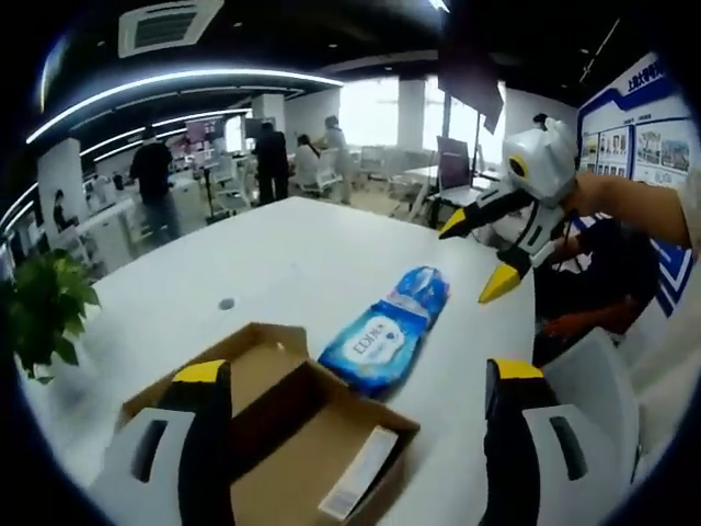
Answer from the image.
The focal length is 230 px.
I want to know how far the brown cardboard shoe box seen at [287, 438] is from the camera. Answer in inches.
I'd say 8.9 in.
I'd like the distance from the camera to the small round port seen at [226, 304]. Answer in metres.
It's about 0.451 m away.
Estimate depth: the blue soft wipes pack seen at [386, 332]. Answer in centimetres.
Maybe 36.1 cm.
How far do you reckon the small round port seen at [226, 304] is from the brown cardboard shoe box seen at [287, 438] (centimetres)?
Somewhere around 33.3 cm.
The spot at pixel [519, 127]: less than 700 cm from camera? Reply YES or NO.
YES
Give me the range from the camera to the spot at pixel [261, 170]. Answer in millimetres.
Estimated at 2690 mm.
